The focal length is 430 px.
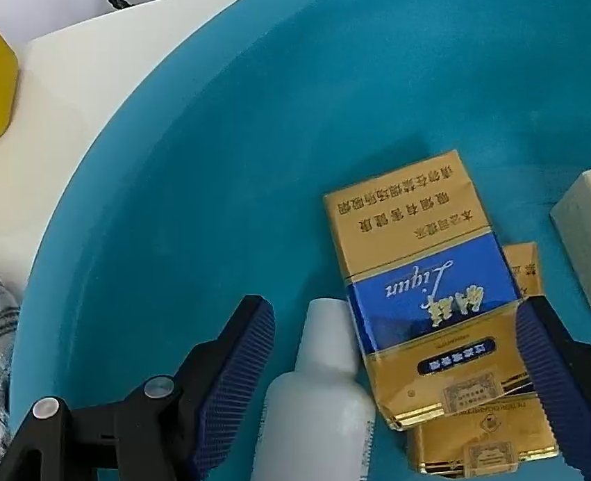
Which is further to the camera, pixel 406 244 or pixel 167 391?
pixel 406 244

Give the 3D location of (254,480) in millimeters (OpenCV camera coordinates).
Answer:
(-18, 82, 130)

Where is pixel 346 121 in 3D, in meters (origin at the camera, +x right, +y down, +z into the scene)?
(0.017, -0.040, 0.141)

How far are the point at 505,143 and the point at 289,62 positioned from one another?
104 mm

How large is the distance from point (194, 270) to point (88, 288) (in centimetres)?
3.8

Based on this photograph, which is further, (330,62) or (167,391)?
(330,62)

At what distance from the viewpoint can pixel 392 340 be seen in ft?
0.45

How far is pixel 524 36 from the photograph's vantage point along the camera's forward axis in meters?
0.12

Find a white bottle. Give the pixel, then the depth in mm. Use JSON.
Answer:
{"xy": [312, 428], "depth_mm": 130}

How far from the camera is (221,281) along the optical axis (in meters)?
0.14

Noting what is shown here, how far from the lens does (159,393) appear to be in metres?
0.08

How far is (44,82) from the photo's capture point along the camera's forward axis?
269mm

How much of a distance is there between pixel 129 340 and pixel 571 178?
187 millimetres

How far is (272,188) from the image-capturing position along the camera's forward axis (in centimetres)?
14.2

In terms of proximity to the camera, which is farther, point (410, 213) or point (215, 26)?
point (410, 213)

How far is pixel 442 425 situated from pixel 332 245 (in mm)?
82

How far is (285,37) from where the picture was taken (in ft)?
0.37

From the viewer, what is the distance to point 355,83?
132mm

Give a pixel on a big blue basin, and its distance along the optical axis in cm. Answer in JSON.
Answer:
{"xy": [465, 55], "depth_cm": 13.2}
